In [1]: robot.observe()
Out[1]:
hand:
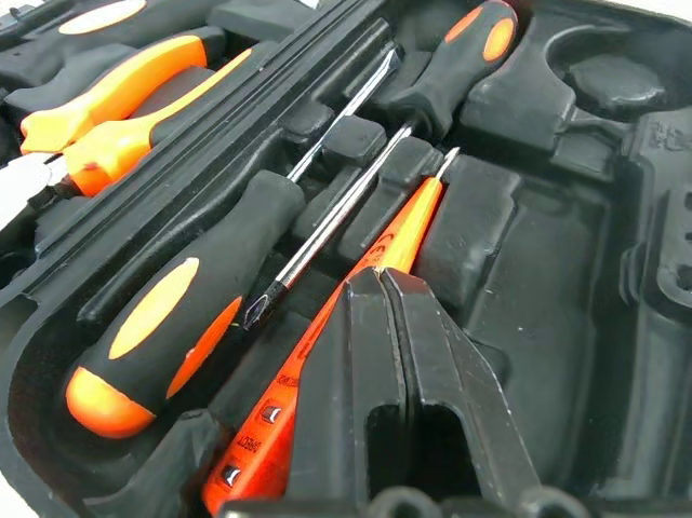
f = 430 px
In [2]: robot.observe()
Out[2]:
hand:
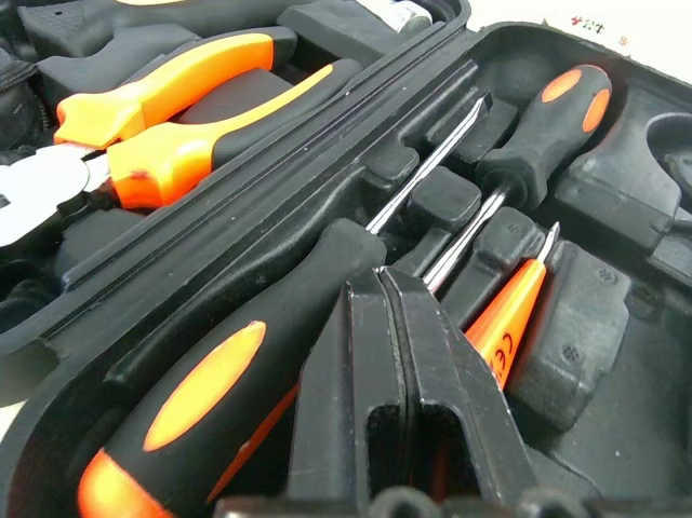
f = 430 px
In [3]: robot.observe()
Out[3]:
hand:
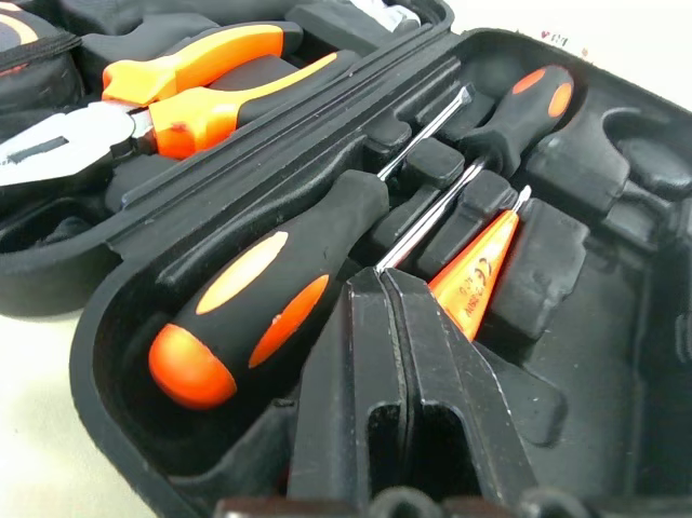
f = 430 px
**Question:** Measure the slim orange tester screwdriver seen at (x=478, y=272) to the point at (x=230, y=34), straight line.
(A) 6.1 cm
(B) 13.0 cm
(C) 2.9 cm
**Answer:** B

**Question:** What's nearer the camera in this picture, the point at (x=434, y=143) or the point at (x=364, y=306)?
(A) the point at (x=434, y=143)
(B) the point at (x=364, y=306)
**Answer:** B

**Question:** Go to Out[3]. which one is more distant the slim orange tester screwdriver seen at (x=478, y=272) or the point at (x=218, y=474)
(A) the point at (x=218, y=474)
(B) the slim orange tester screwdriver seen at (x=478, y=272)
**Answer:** B

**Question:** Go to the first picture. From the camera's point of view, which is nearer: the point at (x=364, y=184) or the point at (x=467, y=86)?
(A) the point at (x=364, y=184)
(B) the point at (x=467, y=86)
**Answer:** A

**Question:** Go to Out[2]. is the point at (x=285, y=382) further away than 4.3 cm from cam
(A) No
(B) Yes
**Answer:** B

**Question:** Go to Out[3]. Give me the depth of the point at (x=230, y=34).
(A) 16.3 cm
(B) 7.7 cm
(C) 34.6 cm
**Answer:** A

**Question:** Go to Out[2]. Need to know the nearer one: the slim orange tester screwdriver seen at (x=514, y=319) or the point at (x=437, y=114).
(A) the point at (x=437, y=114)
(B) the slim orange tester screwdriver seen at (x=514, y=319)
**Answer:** B

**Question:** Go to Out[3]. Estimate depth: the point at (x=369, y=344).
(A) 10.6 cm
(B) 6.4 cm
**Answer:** B

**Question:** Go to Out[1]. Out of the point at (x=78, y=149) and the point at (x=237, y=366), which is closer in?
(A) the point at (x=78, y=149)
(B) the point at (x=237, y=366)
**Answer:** B

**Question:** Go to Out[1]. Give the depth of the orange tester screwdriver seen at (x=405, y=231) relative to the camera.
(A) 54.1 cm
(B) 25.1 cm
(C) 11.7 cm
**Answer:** C

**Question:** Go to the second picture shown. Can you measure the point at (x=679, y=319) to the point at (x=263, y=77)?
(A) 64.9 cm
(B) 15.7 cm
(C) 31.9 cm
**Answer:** B

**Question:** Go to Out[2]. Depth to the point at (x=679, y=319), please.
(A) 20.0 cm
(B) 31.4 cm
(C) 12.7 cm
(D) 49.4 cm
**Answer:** C

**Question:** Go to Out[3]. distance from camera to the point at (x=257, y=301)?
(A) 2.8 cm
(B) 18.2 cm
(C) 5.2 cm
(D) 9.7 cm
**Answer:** D

